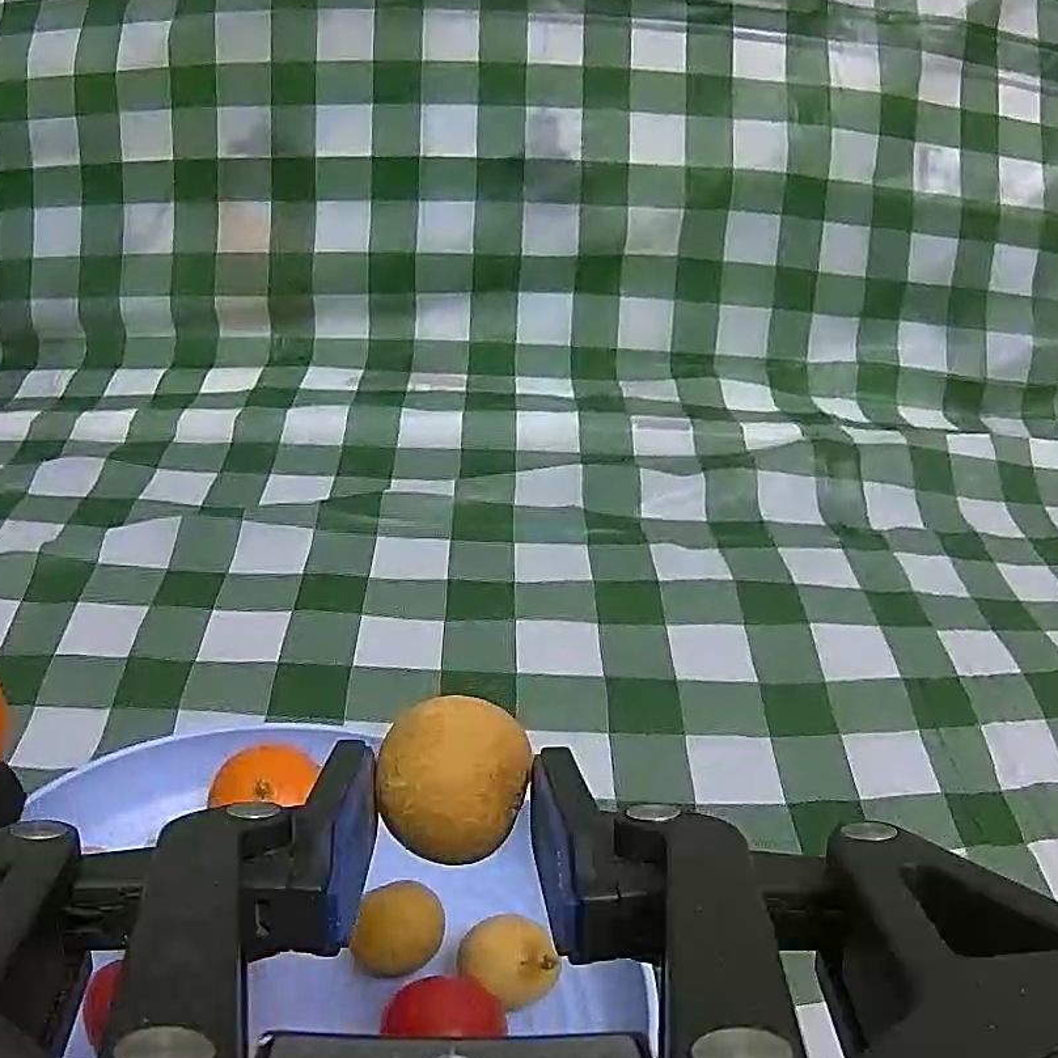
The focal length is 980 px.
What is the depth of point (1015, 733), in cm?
33.5
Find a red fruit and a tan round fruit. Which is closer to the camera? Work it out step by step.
Red fruit: pixel (445, 1004), depth ~ 22.2 cm
Tan round fruit: pixel (452, 762), depth ~ 13.6 cm
Compare the depths: 13.6 < 22.2
Closer: tan round fruit
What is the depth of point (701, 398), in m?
0.564
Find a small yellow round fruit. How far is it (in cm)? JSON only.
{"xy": [394, 940], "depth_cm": 24.8}
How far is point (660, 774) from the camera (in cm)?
33.0
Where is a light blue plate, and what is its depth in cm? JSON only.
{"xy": [139, 786], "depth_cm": 29.4}
